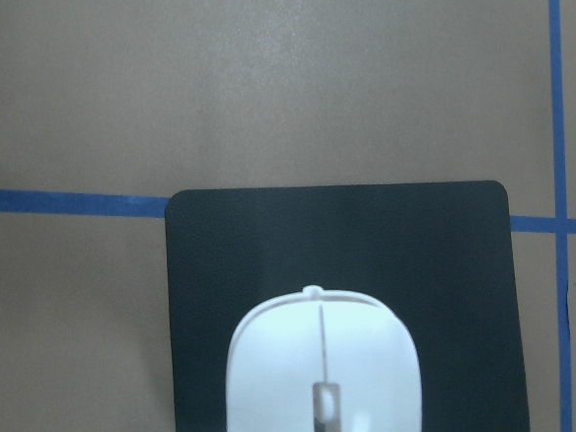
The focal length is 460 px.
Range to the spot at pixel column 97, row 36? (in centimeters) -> I'd say 22.0 centimetres.
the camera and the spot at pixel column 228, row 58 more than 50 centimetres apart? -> Nope.
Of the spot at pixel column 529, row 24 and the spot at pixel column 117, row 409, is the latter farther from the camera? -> Nope.
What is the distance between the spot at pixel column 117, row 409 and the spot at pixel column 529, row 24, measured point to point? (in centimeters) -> The distance is about 33.9 centimetres.
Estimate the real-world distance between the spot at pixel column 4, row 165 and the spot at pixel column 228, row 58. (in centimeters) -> About 11.8 centimetres apart.
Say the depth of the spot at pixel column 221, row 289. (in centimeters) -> I'd estimate 23.1 centimetres.
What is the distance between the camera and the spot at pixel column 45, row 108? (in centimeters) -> Roughly 21.1 centimetres.
